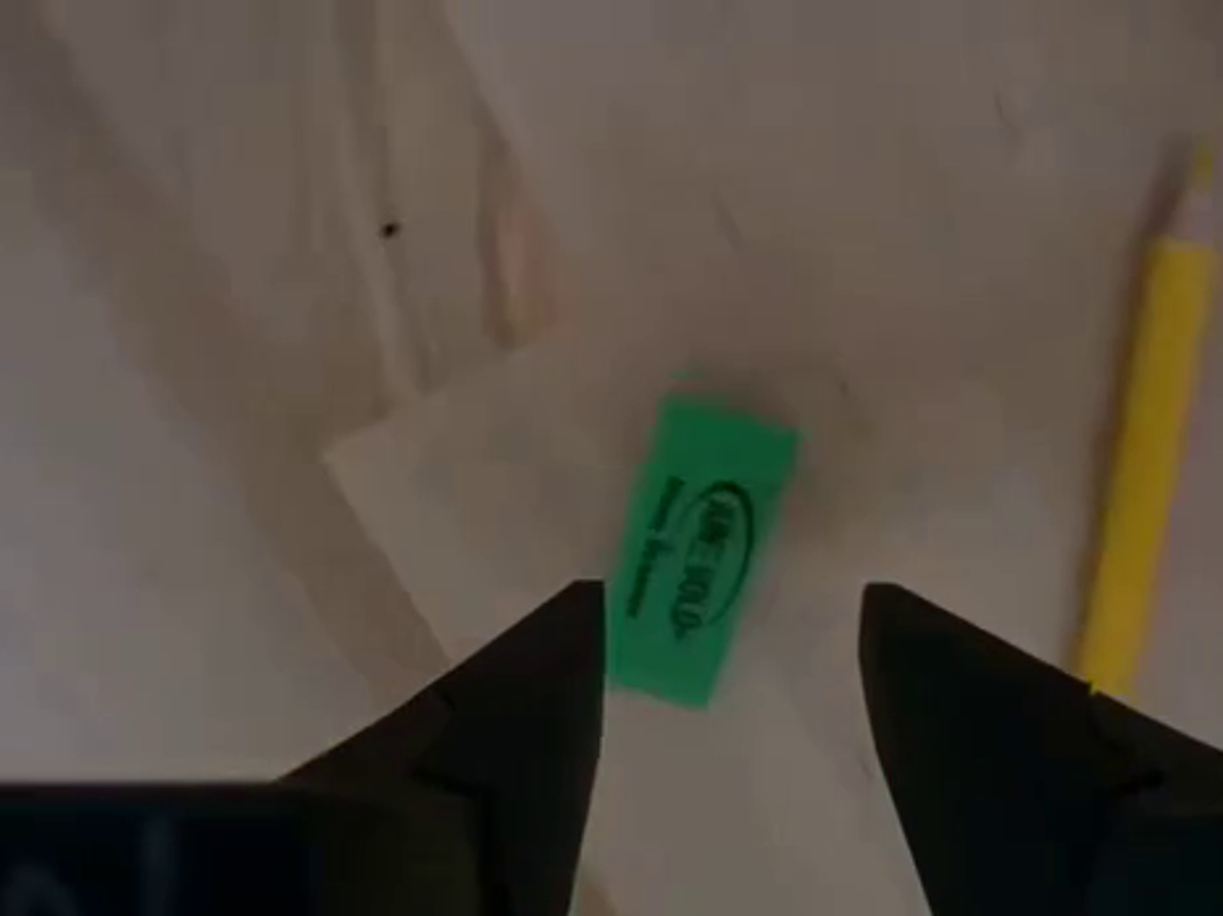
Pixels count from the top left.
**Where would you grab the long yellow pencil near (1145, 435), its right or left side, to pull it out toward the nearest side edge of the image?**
right

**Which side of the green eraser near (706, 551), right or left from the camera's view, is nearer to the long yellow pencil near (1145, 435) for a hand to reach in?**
right

